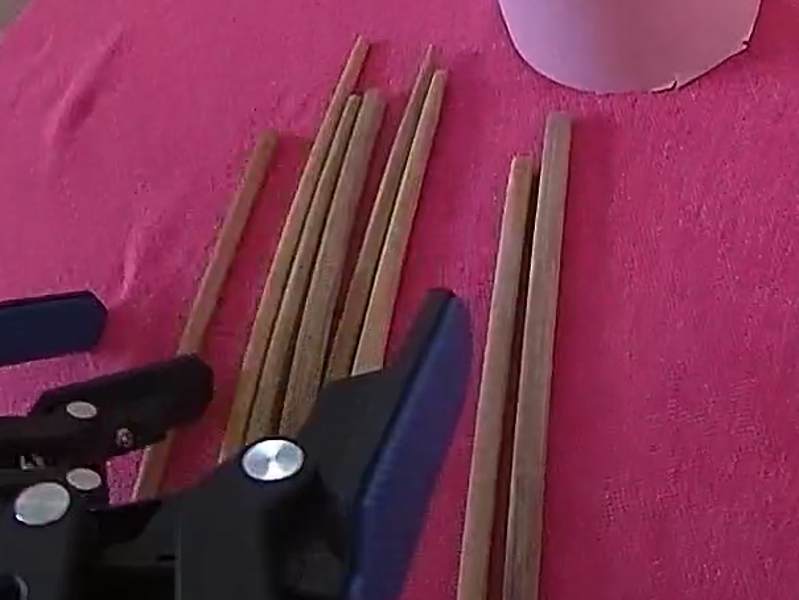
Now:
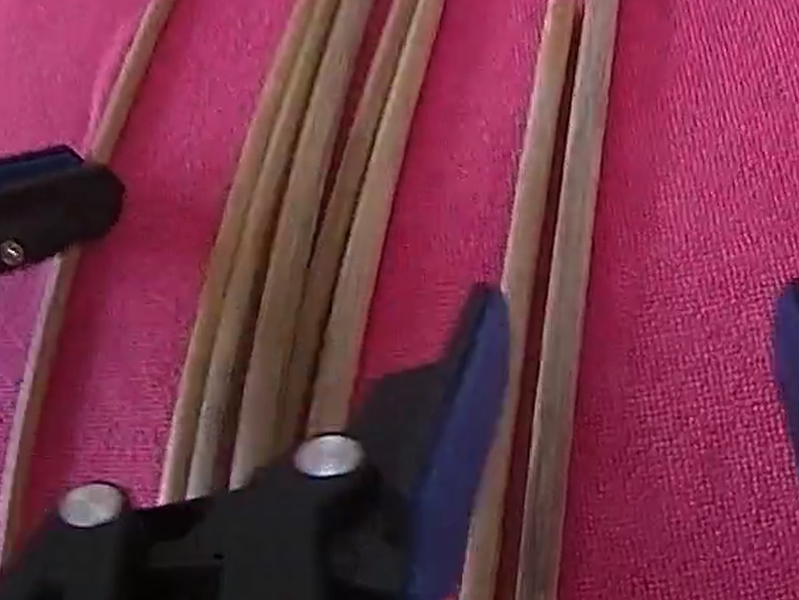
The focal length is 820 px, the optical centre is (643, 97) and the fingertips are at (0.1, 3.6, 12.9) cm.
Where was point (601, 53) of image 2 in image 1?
[555, 205]
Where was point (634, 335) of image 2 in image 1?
[590, 437]
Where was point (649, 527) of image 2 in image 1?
[612, 586]
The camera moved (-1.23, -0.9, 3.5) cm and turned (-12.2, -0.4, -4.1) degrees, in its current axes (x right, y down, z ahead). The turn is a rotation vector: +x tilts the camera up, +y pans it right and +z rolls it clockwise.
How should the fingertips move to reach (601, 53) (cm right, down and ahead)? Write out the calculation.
Same point in image 1: (555, 205)
Lens distortion: small
Without the rotation = (555, 205) rotated by (12.2, 0.4, 4.1) degrees = (560, 23)
Disparity in x = 560 − 601 = -41 px
Pixels from centre = 560 − 643 = -83 px
Depth = (focal length × move right − pixels from centre × move ahead) ÷ disparity = (820 × (-1.23) − (-83) × 3.5) ÷ (-41) = (-1008.6 − (-290.5)) ÷ (-41) = -718.1 ÷ (-41) = 17.5 cm
Right of the camera = (x − centre x) × depth ÷ focal length = (601 − 643) × 17.5 ÷ 820 = -0.9 cm
Down from the camera = (y − centre y) × depth ÷ focal length = (53 − 97) × 17.5 ÷ 820 = -0.9 cm
From the fingertips = (right, down, depth) − fingertips = (-0.9, -0.9, 17.5) − (0.1, 3.6, 12.9) = (-1.0, -4.5, 4.6) cm
Would the fingertips close on that exact spot? no
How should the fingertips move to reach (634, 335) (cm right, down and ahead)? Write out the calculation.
Same point in image 1: (590, 437)
Lens distortion: too large to triangulate
Depth by eye ≈ 14.4 cm
Right of the camera = (x − centre x) × depth ÷ focal length = (634 − 643) × 14.4 ÷ 820 = -0.2 cm
Down from the camera = (y − centre y) × depth ÷ focal length = (335 − 97) × 14.4 ÷ 820 = 4.2 cm
From the fingertips = (right, down, depth) − fingertips = (-0.2, 4.2, 14.4) − (0.1, 3.6, 12.9) = (-0.3, 0.6, 1.5) cm
Would the fingertips close on that exact spot? maybe
